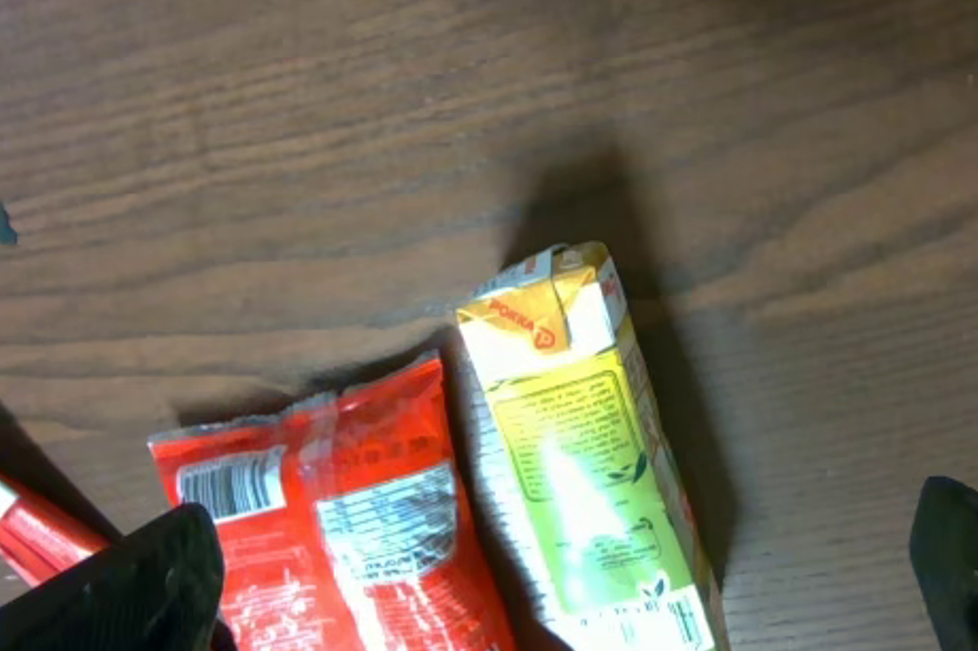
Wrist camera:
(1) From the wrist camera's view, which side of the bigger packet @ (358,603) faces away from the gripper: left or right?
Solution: Left.
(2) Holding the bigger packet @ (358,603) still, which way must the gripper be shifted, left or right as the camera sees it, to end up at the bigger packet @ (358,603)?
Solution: Left.
